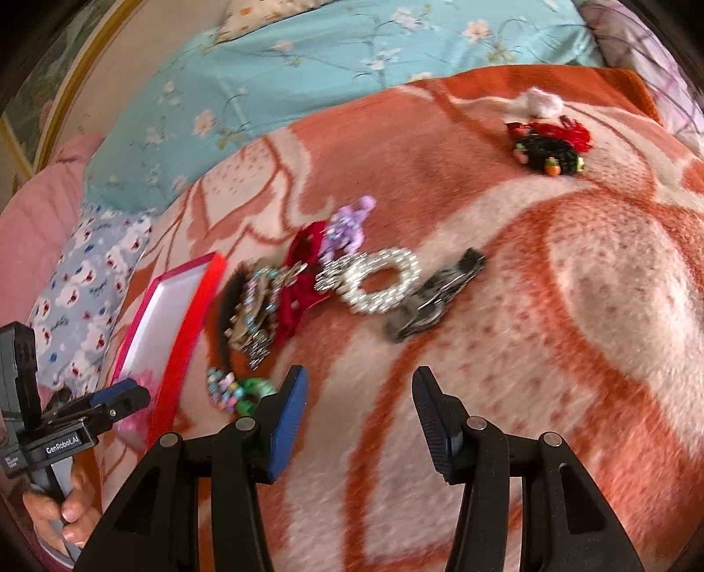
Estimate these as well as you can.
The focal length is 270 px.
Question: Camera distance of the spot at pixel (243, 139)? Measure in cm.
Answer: About 45.9 centimeters.

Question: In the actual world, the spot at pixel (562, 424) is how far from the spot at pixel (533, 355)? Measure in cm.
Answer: About 4.2 centimeters.

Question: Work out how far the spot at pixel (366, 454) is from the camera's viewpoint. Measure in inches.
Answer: About 5.1 inches.

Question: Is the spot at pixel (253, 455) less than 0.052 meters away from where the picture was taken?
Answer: Nope.

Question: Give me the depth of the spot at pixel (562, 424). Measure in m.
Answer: About 0.090 meters.

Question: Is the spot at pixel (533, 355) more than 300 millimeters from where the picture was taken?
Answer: Nope.

